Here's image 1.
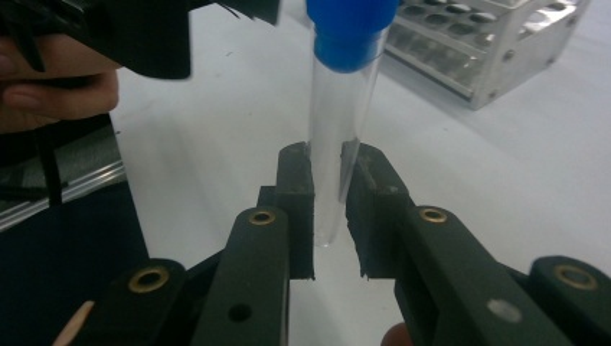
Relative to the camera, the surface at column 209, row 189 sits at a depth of 21.4 centimetres.
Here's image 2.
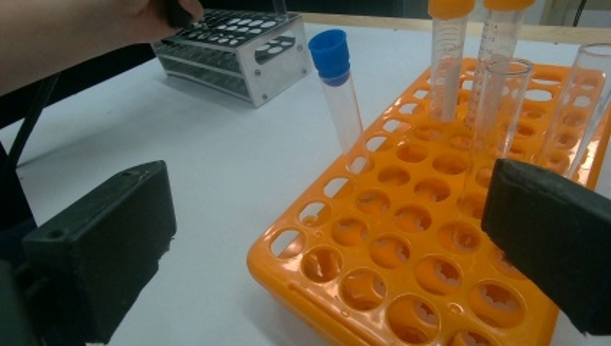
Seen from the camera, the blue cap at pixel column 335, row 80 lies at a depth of 13.7 centimetres.
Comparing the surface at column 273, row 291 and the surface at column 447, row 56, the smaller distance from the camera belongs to the surface at column 273, row 291.
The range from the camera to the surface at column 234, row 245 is 22.8 centimetres.
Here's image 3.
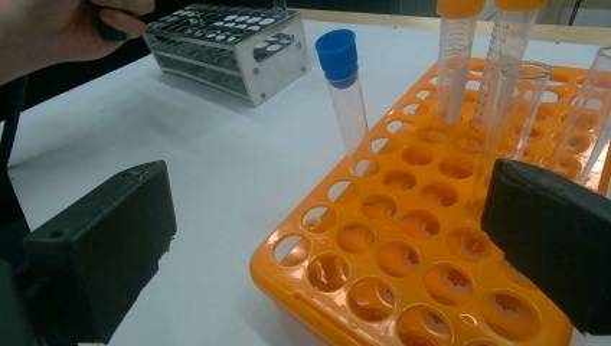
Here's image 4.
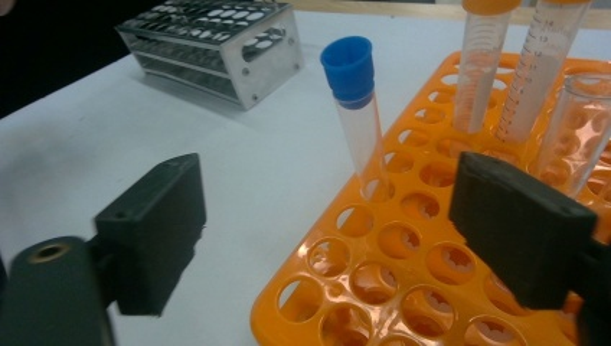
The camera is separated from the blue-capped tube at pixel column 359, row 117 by 11.3 centimetres.
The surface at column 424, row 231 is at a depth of 13.9 centimetres.
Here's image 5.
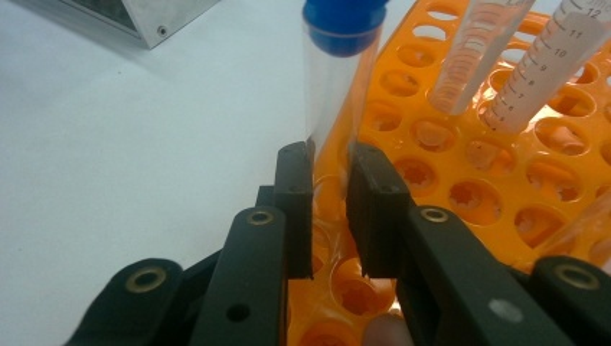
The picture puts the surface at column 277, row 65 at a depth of 22.9 centimetres.
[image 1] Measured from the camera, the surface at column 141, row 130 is 26.6 centimetres away.
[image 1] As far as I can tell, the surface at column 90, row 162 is 122.5 centimetres from the camera.
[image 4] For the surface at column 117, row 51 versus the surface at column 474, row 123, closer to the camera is the surface at column 474, row 123.
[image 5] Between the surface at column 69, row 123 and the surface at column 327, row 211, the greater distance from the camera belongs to the surface at column 69, row 123.
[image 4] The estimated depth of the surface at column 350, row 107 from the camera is 10.8 centimetres.
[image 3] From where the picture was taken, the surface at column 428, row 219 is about 15.5 centimetres away.
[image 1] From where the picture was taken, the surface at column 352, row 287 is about 15.9 centimetres away.
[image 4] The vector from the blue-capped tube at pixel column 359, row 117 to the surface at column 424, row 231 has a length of 6.3 centimetres.
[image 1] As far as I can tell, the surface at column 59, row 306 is 20.3 centimetres from the camera.
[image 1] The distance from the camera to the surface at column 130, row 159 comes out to 24.5 centimetres.
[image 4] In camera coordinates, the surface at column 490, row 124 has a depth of 17.7 centimetres.
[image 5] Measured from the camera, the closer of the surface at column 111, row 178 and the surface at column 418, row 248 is the surface at column 418, row 248.
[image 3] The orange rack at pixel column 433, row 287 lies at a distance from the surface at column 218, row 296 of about 13.1 centimetres.
